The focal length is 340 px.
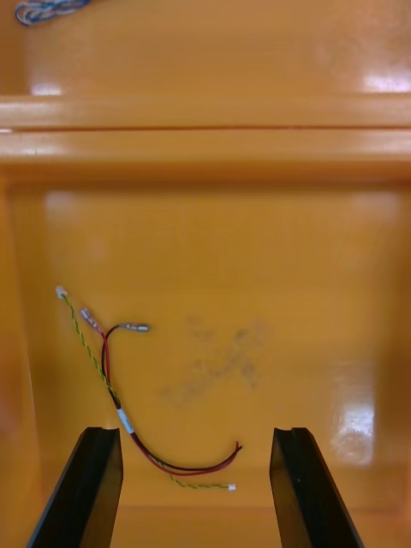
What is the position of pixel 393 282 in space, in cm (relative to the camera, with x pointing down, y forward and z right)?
(0.7, 23.8, 13.9)

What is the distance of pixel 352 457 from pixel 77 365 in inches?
9.02

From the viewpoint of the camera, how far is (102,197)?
0.229 m

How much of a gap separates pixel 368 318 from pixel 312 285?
0.163 ft

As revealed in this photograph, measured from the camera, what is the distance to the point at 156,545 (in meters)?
0.254

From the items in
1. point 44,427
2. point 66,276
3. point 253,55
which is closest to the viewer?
point 253,55

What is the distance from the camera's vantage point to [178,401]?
259mm

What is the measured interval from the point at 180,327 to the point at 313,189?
13.4cm

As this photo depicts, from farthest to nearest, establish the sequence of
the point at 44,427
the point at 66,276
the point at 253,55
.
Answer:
the point at 44,427, the point at 66,276, the point at 253,55

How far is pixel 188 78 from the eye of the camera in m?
0.214

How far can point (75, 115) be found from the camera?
0.526 feet

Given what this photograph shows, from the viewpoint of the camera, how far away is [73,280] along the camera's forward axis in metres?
0.242

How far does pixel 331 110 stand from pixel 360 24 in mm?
99

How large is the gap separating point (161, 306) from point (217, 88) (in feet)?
0.492

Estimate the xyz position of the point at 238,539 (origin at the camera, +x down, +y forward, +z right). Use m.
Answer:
(0.208, 0.261, 0.031)

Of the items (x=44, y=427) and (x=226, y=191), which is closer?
(x=226, y=191)

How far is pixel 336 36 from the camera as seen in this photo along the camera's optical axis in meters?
0.208

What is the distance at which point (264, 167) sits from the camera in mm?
172

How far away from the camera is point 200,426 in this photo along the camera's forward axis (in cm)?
26.4

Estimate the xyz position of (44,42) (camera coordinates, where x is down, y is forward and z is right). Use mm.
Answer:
(-146, 210, -97)

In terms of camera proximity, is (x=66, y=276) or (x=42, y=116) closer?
(x=42, y=116)

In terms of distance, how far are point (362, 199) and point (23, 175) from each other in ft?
0.720
